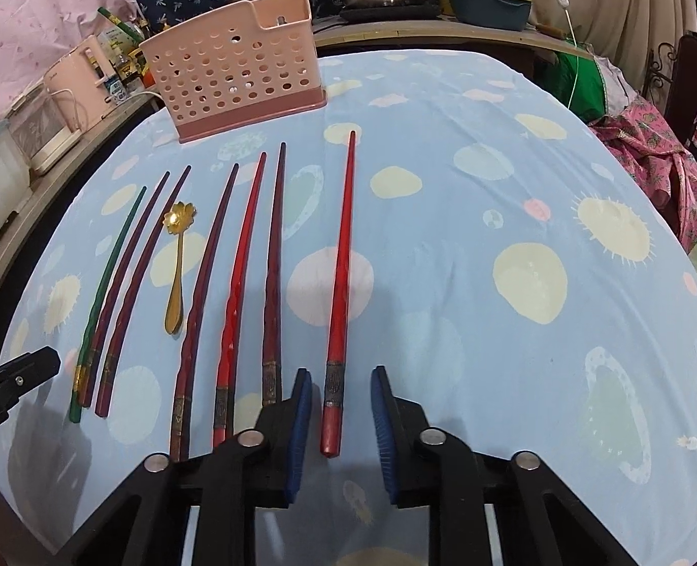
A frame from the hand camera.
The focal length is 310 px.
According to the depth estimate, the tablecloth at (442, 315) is 14.0 centimeters from the camera.
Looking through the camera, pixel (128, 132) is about 48.9 centimeters away.
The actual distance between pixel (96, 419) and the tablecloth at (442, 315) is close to 20.5 centimeters.
